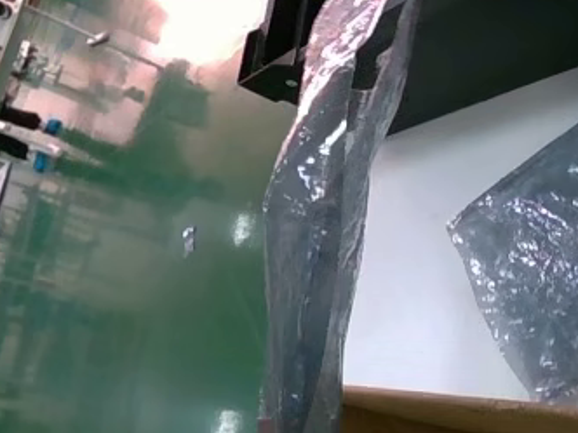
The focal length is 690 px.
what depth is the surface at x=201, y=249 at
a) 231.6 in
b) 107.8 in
b

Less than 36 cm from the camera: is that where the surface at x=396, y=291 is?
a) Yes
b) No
b

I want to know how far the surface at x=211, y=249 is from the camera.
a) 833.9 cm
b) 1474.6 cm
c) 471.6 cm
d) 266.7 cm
d

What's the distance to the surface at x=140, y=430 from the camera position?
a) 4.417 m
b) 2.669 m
b

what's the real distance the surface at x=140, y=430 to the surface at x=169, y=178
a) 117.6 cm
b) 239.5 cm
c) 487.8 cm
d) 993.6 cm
a

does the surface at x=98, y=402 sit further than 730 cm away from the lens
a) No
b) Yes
a

